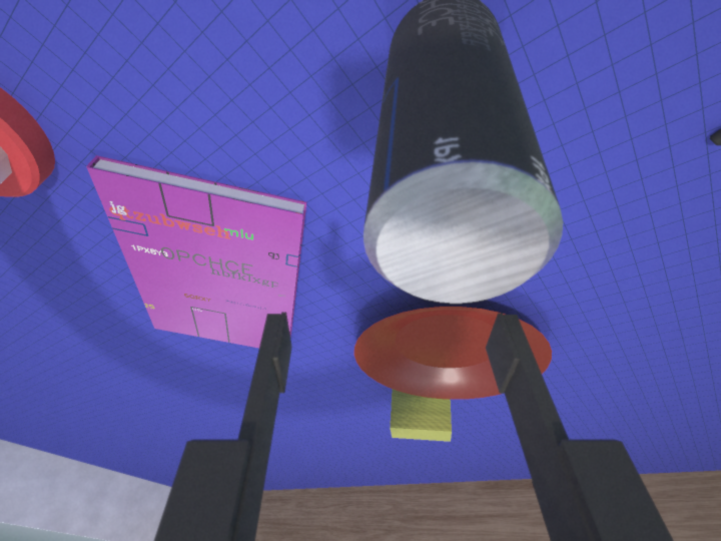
Which is closer to the camera if you compare the plate @ (x=438, y=352) and the book @ (x=203, y=248)?

the book

what is distance of the can @ (x=457, y=162) to the camera
Answer in cm. Round it. Spell it out.

nine centimetres

I want to know how far pixel (x=4, y=344) is from the camera. Answer in cm. Round it. Spell it out.

fifty-two centimetres

For this photo, is the block @ (x=420, y=417) or pixel (x=658, y=50) closer to the camera?

pixel (x=658, y=50)

